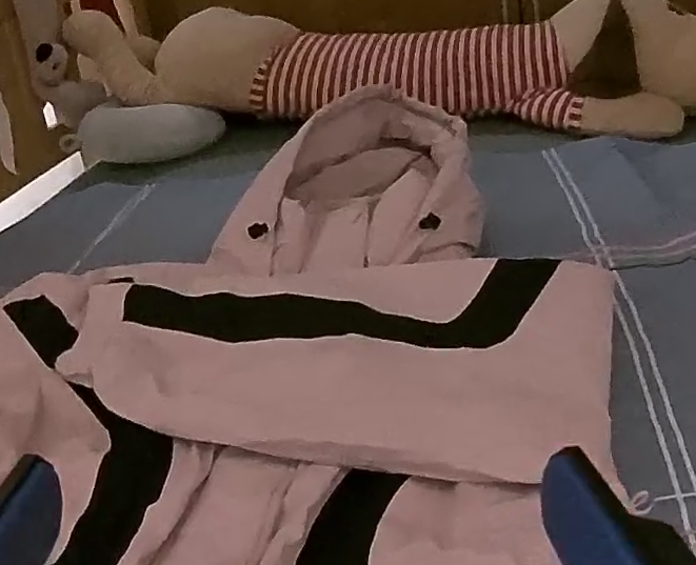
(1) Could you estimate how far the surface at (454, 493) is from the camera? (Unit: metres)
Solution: Its depth is about 0.356 metres.
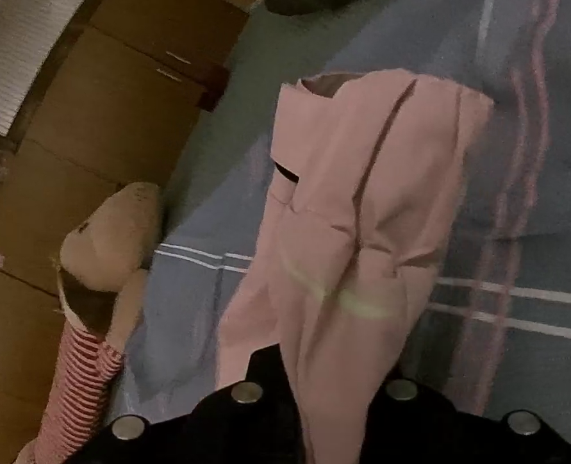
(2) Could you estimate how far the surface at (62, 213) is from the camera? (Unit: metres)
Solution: Its depth is about 1.032 metres.
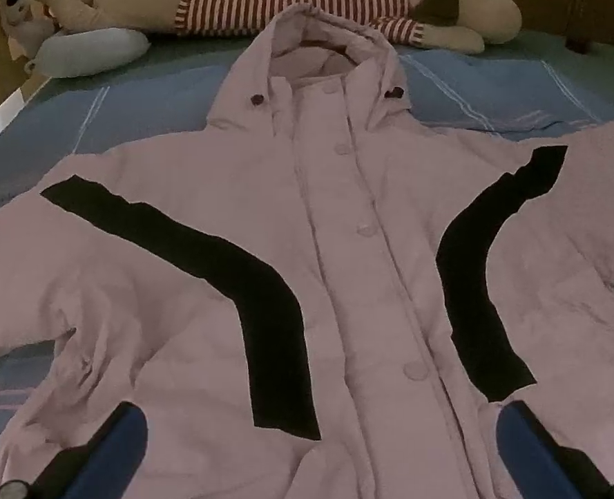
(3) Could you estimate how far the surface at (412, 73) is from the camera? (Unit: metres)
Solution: Its depth is about 0.747 metres.
